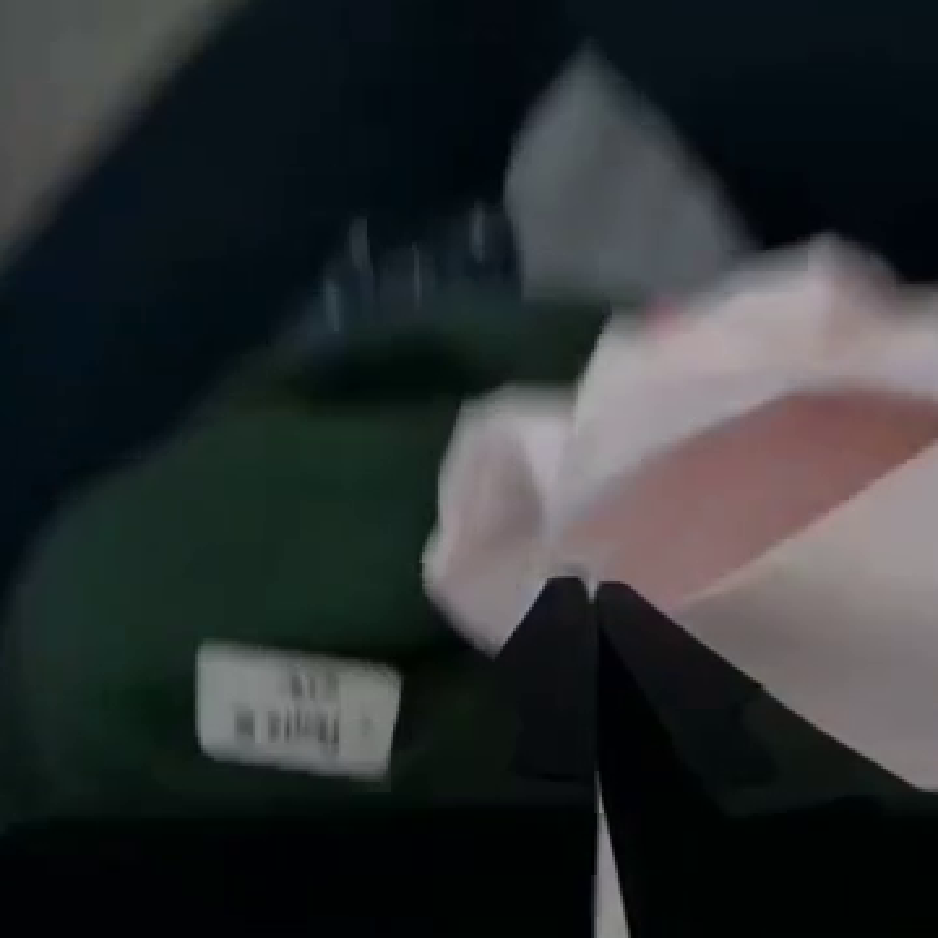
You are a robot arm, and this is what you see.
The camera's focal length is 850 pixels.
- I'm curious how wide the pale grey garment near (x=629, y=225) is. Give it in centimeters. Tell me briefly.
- About 7.5 cm across.
